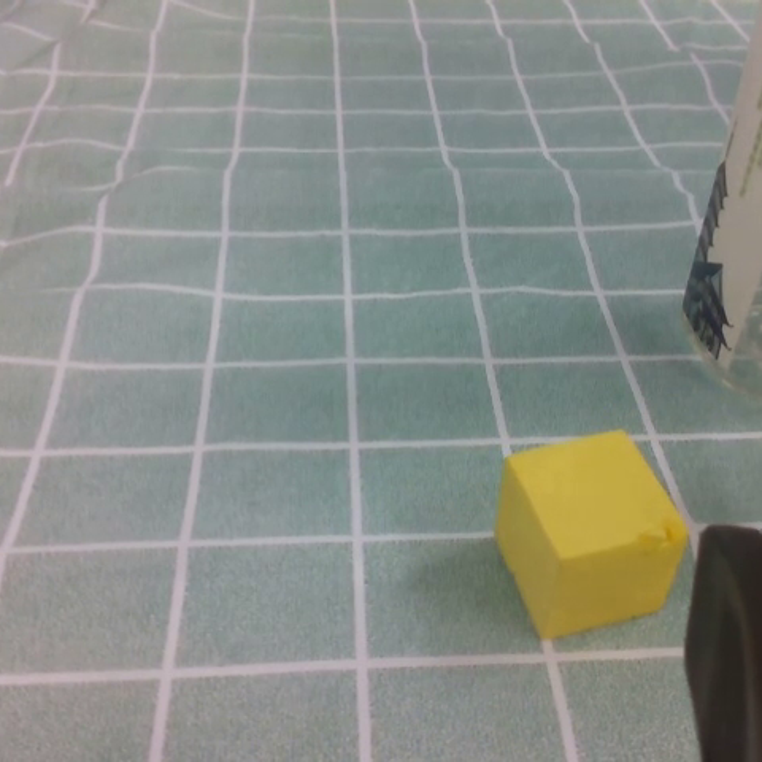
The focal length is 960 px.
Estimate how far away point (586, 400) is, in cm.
31.7
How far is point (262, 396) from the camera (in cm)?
31.3
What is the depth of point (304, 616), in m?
0.250
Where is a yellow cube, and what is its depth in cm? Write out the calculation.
Pixel: (588, 532)
Opposite edges: (568, 442), (615, 622)
Size in pixels = √((615 − 568)² + (622 − 442)²) = 186 px
Real size ≈ 4.8 cm
Depth = focal length × real size ÷ size in pixels = 960 × 4.8 ÷ 186 = 24.8 cm
